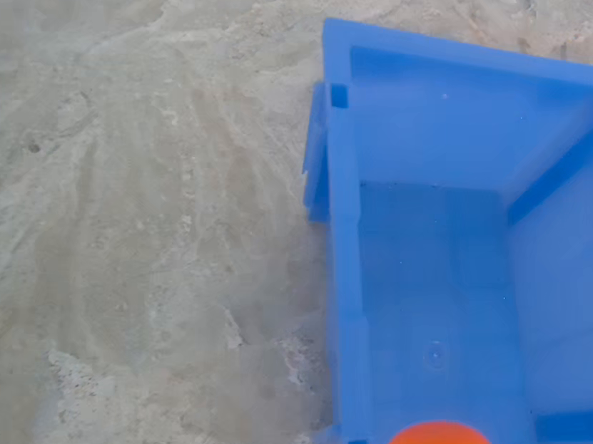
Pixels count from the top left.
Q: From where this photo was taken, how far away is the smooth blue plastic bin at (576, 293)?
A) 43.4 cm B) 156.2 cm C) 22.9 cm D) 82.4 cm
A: C
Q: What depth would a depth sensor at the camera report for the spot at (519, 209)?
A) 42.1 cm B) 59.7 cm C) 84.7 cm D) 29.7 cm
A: D
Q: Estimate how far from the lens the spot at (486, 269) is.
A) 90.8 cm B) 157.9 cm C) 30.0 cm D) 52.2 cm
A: C
